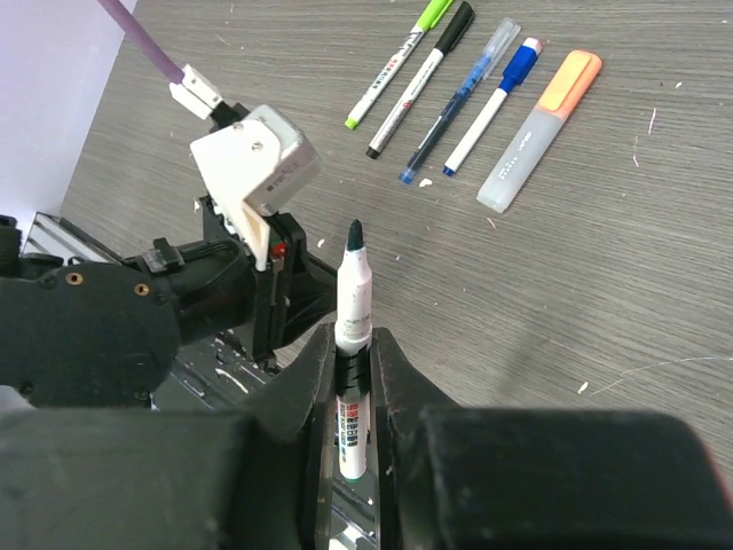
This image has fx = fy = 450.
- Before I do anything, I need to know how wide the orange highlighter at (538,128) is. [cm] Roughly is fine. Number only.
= 2
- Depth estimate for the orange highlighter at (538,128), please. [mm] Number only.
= 300
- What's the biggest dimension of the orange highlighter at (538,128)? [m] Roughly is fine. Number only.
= 0.12
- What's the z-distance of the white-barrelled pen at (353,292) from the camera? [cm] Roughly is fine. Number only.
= 11
